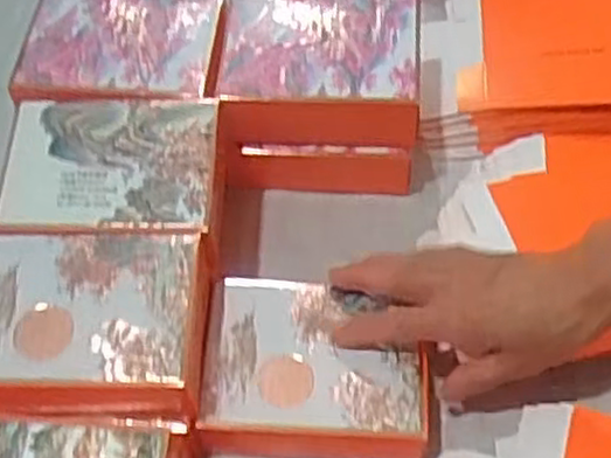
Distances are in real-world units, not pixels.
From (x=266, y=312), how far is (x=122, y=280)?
9.1cm

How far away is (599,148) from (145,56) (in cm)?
33.6

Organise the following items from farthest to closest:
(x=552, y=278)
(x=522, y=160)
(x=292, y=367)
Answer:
(x=522, y=160)
(x=292, y=367)
(x=552, y=278)

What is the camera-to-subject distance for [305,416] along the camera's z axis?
0.478m

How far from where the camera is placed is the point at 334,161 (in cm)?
58.3

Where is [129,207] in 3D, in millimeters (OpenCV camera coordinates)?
(-104, -13, 504)

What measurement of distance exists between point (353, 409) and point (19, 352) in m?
0.186

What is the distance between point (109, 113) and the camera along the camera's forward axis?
54.1cm

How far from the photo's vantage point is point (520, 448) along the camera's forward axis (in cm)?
50.2

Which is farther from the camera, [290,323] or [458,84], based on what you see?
[458,84]

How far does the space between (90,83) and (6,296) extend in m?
0.165

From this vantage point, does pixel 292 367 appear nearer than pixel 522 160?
Yes

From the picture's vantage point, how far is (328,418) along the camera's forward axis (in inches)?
18.82

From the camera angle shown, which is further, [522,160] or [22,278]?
[522,160]

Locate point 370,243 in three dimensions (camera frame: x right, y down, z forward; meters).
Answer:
(0.047, 0.011, 0.614)

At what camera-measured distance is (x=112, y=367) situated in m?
0.446

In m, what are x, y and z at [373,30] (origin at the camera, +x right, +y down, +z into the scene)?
(0.045, -0.132, 0.577)

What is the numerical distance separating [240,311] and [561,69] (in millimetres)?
317

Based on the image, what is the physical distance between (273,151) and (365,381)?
180mm

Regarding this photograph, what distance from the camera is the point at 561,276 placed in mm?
446

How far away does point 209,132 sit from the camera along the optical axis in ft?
1.751

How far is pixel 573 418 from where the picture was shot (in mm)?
504

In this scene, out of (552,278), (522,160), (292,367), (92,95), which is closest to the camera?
(552,278)
